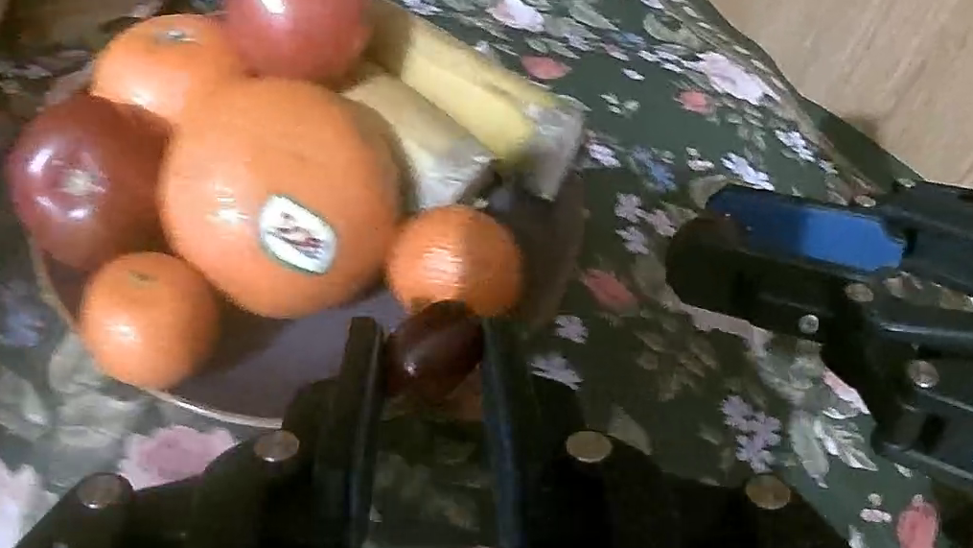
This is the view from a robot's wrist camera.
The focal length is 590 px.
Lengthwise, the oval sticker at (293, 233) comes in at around 0.8 inches.
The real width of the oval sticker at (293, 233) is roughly 0.5 inches.
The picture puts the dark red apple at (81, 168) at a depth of 5.3 inches.
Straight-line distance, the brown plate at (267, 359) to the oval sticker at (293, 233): 1.7 inches.
